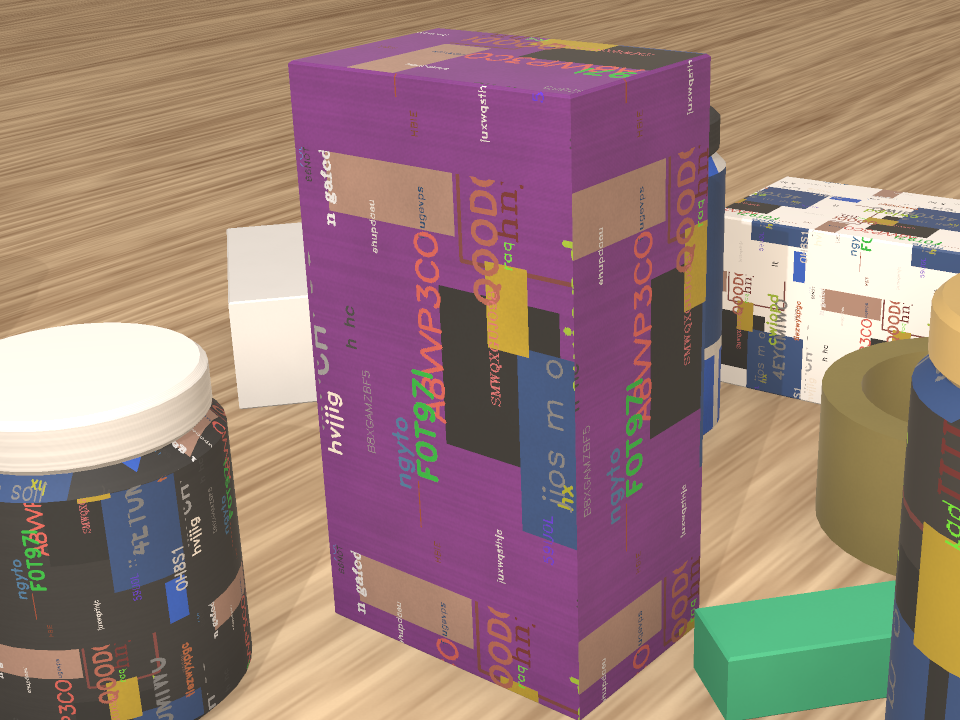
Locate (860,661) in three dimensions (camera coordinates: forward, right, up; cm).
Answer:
(40.2, 10.5, -8.3)

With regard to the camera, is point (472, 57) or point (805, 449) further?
point (805, 449)

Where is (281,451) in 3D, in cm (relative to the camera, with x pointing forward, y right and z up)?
(57.7, -7.9, -3.6)

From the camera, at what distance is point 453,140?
1.202 ft

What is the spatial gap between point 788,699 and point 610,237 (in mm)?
140

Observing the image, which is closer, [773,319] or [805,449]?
[805,449]

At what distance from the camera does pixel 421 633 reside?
0.436m

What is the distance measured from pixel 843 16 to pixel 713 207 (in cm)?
108.5

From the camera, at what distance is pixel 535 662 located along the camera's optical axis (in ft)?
1.337

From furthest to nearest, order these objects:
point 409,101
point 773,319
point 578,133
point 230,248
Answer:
point 230,248
point 773,319
point 409,101
point 578,133

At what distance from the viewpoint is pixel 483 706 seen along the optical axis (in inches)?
16.25

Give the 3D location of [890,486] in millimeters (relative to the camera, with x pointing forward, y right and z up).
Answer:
(462, 131, -40)

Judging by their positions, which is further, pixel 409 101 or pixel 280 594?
pixel 280 594

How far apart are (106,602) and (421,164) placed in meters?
0.140

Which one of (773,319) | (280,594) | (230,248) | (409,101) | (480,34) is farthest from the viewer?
(230,248)

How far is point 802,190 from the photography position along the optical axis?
2.066ft

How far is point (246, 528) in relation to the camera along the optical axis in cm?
51.8

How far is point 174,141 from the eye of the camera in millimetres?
1099

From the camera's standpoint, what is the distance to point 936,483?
11.96 inches

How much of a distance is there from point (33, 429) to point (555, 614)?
146 millimetres

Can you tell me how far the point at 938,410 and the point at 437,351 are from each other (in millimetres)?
142

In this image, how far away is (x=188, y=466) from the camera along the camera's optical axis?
0.381 metres

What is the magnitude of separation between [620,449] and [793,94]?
0.846 meters
